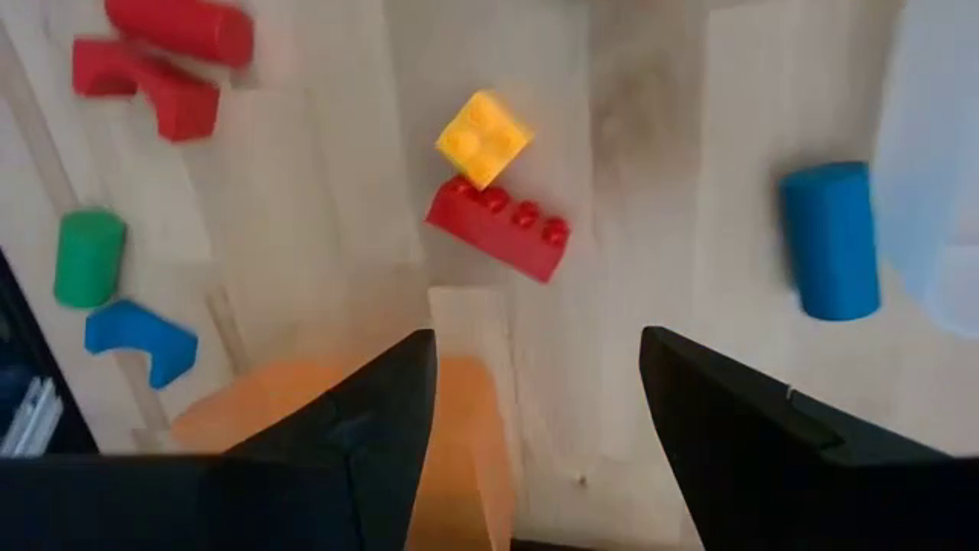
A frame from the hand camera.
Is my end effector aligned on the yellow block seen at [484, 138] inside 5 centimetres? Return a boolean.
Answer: True
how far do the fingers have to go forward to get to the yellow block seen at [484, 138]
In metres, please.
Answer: Approx. 0.136 metres.
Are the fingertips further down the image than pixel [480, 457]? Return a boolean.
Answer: False.
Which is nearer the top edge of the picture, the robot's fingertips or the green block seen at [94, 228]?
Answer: The green block seen at [94, 228].
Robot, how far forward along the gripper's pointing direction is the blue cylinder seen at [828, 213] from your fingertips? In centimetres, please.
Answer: Approx. 9.6 centimetres.
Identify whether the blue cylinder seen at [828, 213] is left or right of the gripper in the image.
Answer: Right.
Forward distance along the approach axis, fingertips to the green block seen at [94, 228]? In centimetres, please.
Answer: Approx. 20.4 centimetres.
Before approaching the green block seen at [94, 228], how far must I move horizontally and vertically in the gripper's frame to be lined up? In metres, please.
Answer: Left 0.259 metres and down 0.025 metres.
